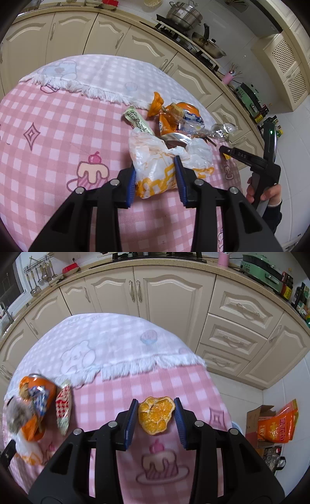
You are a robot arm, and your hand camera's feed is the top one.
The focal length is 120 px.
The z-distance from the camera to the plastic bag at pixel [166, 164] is 4.2 in.
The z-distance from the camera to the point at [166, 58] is 27.5 in.
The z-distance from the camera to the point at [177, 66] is 27.9 in.
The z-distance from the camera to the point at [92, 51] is 31.6 in.
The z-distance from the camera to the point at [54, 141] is 3.8 in.
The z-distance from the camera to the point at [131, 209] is 4.2 in.
